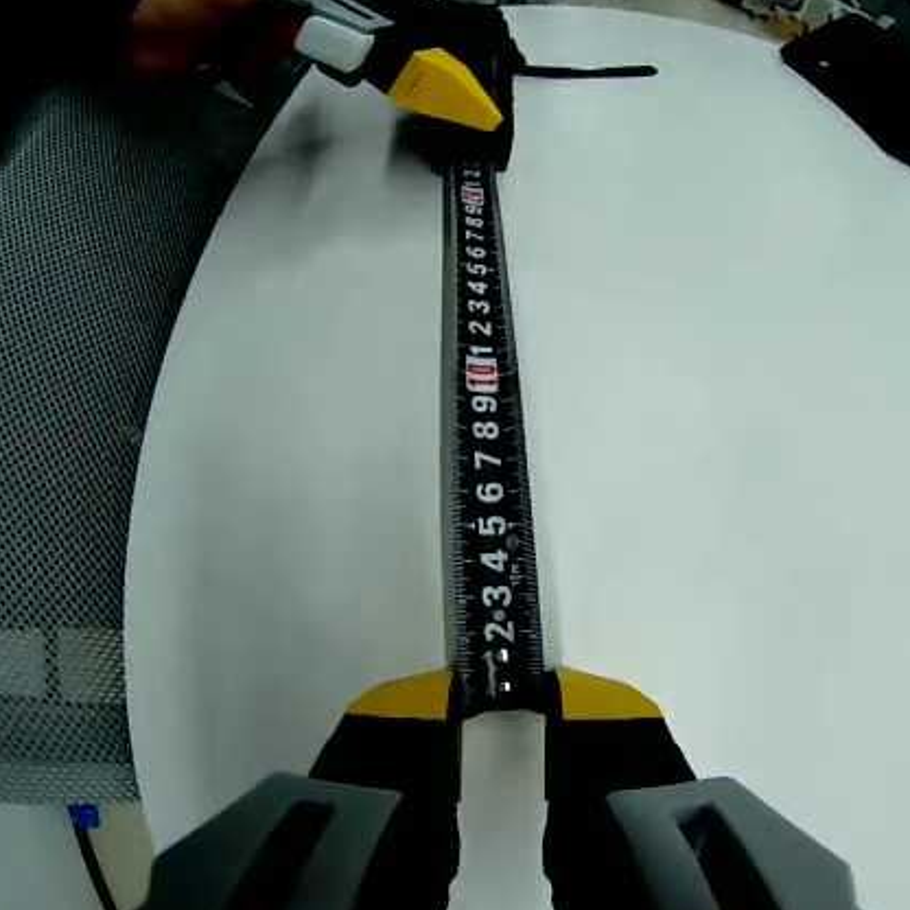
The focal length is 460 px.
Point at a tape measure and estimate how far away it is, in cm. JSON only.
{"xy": [497, 642], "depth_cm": 11.0}
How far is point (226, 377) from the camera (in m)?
0.162
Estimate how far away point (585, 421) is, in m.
0.154
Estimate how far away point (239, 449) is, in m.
0.151
